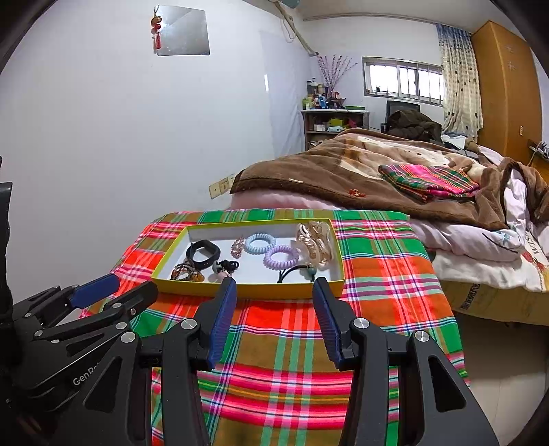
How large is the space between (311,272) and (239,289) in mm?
104

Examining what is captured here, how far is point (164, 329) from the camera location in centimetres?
23.7

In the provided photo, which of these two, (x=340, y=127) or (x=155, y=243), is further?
(x=340, y=127)

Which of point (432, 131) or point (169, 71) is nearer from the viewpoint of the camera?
point (169, 71)

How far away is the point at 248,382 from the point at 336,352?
160mm

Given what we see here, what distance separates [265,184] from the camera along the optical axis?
0.604 meters

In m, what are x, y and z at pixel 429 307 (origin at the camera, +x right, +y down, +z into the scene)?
(0.207, 0.102, 0.209)

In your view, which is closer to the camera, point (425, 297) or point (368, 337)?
point (368, 337)

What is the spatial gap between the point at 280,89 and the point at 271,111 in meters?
0.296

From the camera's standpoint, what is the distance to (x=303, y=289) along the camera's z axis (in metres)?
0.254

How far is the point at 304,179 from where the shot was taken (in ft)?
1.965

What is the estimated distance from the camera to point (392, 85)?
1802 mm

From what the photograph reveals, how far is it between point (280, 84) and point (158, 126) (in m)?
1.337

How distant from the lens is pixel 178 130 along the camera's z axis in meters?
0.981

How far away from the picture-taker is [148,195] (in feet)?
3.063

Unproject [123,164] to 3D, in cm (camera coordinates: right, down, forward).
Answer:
(-69.5, -30.6, 76.4)

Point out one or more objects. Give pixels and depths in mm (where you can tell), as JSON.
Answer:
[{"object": "beaded bracelet", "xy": [187, 270]}, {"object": "shallow yellow-rimmed tray", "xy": [247, 290], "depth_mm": 263}, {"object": "light blue coil hair tie", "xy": [259, 243]}, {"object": "black band", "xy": [202, 255]}, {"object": "purple coil hair tie", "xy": [281, 257]}]

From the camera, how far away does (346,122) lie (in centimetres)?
209.4
